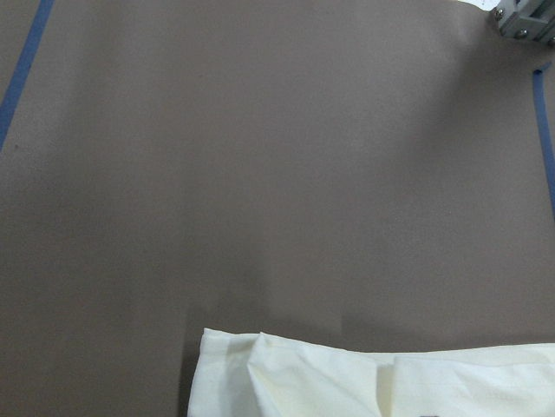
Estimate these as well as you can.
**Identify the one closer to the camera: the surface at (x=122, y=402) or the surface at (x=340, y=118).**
the surface at (x=122, y=402)

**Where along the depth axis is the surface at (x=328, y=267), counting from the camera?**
about 26.1 cm

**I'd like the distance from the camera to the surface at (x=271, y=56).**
about 31.2 cm

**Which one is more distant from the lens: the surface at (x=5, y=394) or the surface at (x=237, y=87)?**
the surface at (x=237, y=87)

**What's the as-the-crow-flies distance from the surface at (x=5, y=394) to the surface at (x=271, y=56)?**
about 27.6 cm

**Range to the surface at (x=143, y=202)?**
about 25.8 cm

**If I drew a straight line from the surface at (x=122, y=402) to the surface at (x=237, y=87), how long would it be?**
about 21.7 cm

